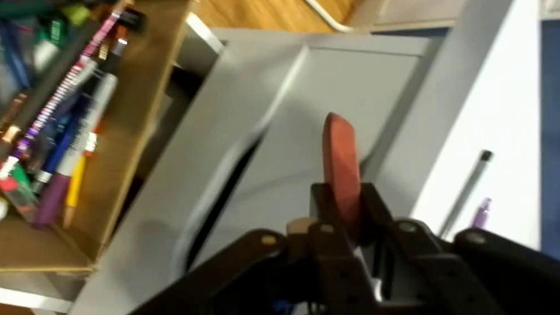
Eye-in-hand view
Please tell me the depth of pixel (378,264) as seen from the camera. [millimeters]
137 millimeters
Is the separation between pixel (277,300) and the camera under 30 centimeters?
yes
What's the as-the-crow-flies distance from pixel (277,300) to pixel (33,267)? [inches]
8.5 inches
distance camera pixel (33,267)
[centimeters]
26.4 centimeters
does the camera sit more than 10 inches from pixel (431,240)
no
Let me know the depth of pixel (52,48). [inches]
11.7 inches
